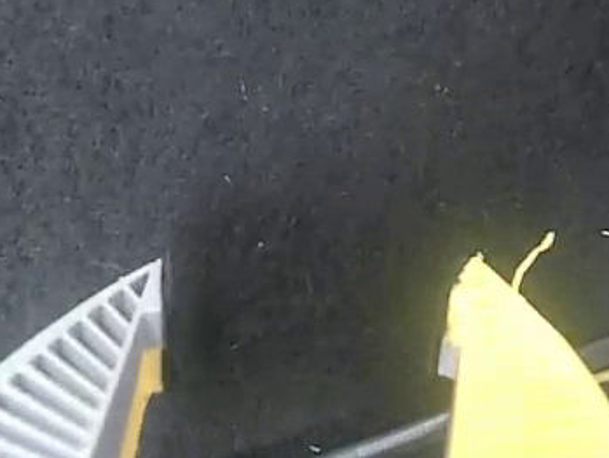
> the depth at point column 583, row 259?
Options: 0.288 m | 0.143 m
0.143 m
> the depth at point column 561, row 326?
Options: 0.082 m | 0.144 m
0.144 m
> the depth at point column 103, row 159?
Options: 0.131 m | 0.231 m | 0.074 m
0.131 m
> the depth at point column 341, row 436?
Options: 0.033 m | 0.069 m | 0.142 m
0.142 m
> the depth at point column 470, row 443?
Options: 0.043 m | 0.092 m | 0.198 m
0.092 m
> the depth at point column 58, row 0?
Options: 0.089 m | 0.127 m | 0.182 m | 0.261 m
0.127 m
